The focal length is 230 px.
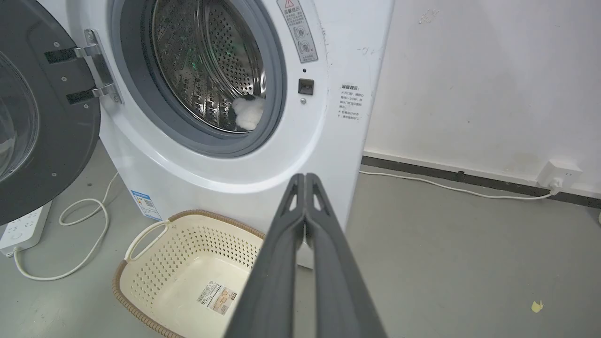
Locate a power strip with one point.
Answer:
(23, 227)

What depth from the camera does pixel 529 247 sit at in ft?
2.17

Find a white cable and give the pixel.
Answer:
[107,219]

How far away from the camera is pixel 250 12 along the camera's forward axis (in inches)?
11.77

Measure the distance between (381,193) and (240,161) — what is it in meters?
0.58

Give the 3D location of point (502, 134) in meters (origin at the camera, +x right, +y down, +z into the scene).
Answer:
(0.684, -0.108, 0.750)

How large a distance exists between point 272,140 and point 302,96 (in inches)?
4.04

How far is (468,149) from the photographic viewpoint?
2.675 feet

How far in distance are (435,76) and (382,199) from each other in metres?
0.44

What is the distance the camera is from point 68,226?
0.71m

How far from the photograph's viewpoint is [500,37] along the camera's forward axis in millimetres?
620

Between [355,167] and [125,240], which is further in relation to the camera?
[125,240]

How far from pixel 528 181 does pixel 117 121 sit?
128.0 cm

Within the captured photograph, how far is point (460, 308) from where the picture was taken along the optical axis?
534 mm

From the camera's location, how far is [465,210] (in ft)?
2.57

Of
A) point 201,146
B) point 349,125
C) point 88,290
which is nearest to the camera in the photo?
point 349,125

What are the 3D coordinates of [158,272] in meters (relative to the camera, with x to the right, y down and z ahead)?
(-0.336, 0.254, 0.536)

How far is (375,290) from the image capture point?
57.1 centimetres

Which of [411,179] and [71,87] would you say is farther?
[411,179]
